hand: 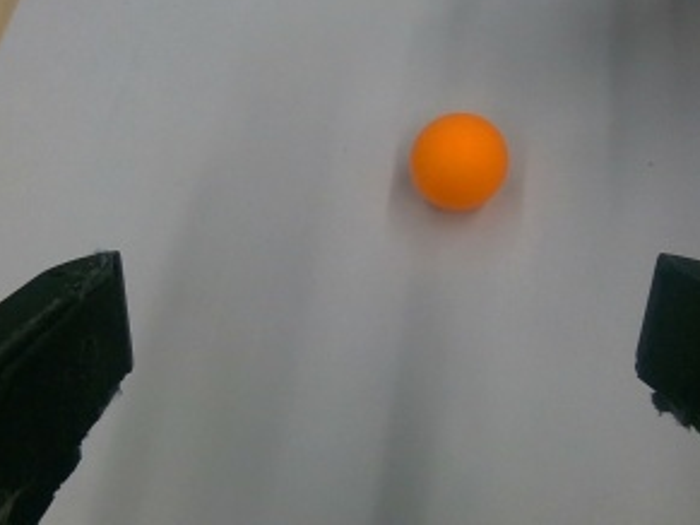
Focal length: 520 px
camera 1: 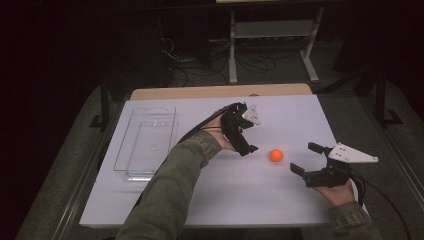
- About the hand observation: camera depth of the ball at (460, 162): 8 in
